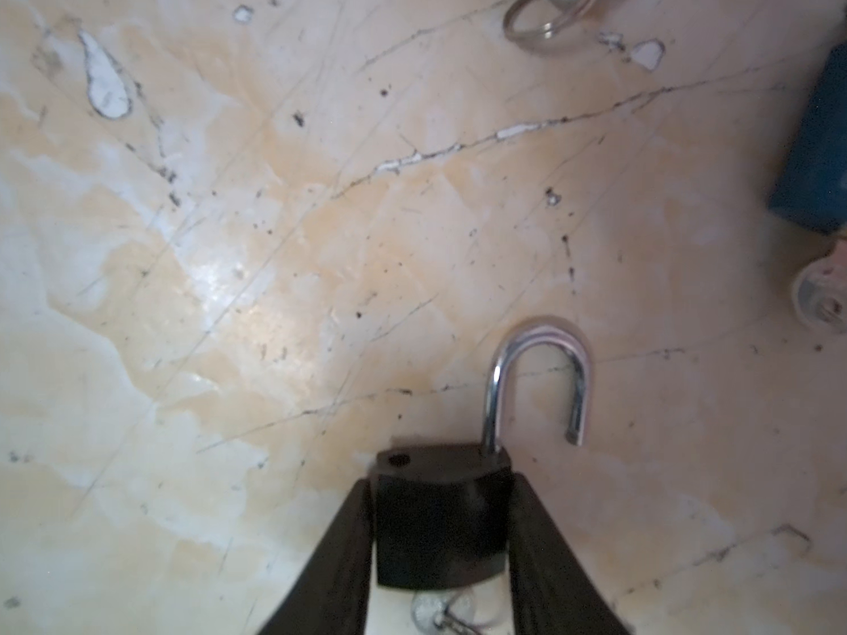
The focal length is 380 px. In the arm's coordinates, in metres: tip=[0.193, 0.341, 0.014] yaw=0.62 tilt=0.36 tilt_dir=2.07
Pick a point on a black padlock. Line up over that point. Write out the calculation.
Black padlock: at (440, 520)
Where the gripper would land: (430, 504)
Offset right in the image ≈ 0.002 m
Offset up in the image ≈ 0.005 m (measured parallel to the ground, though from here the point appears below the landing spot)
Image right, in the arm's axes = (cos(yaw), sin(yaw)) = (cos(0.62), sin(0.62)) = (0.814, 0.581)
Image up, in the arm's axes = (-sin(yaw), cos(yaw)) = (-0.581, 0.814)
Move = offset right × image right + offset up × image up = 0.002 × (0.814, 0.581) + 0.005 × (-0.581, 0.814) = (-0.001, 0.005) m
New position = tip + move = (0.193, 0.341) + (-0.001, 0.005) = (0.192, 0.346) m
Length of the move = √((-0.001)² + 0.005²) = 0.005 m
Lined up before moving (within 0.02 m)? 0.005 < 0.02, so yes
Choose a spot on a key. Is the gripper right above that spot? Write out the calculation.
Key: at (437, 608)
Where the gripper would land: (430, 504)
Offset right in the image ≈ 0.003 m
Offset up in the image ≈ -0.033 m
Image right, in the arm's axes = (cos(yaw), sin(yaw)) = (cos(0.62), sin(0.62)) = (0.814, 0.581)
Image up, in the arm's axes = (-sin(yaw), cos(yaw)) = (-0.581, 0.814)
Move = offset right × image right + offset up × image up = 0.003 × (0.814, 0.581) + (-0.033) × (-0.581, 0.814) = (0.022, -0.025) m
New position = tip + move = (0.193, 0.341) + (0.022, -0.025) = (0.215, 0.316) m
Length of the move = √(0.022² + (-0.025)²) = 0.033 m
Lined up (within 0.02 m)? 0.033 ≥ 0.02, so no
